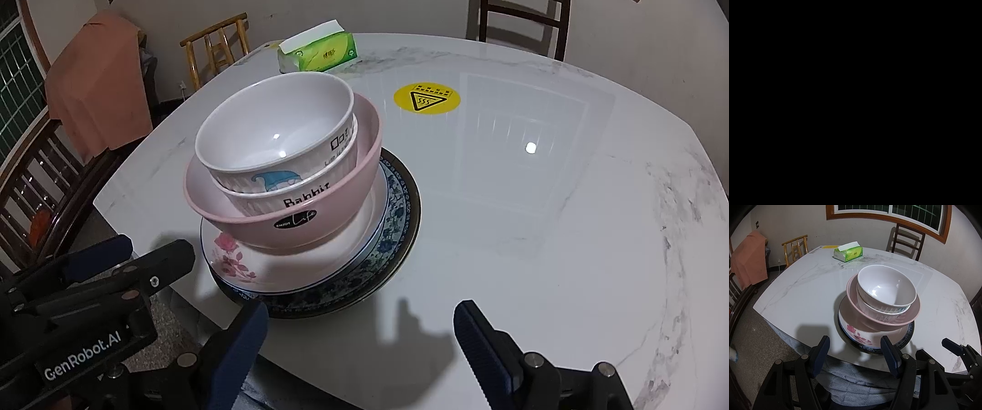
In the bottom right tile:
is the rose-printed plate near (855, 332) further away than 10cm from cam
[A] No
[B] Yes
B

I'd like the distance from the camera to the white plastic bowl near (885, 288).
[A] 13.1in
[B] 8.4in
B

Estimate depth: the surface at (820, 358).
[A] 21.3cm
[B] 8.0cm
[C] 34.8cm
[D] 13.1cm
B

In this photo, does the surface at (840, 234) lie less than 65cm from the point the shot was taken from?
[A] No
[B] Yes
A

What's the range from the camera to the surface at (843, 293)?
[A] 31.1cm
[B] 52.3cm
A

